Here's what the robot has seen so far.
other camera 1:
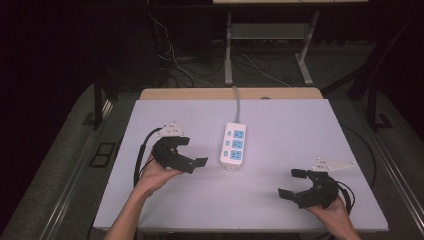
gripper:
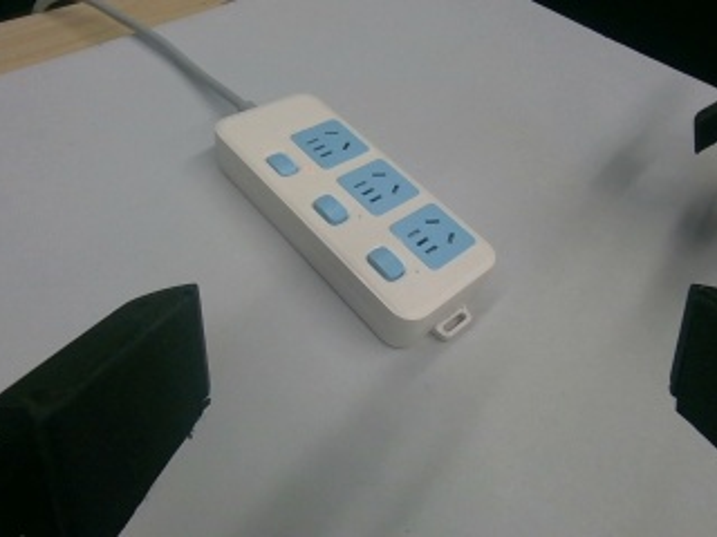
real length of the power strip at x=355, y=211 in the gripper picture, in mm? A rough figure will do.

Around 173 millimeters.

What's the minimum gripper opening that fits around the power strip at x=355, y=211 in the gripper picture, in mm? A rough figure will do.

Around 72 millimeters.

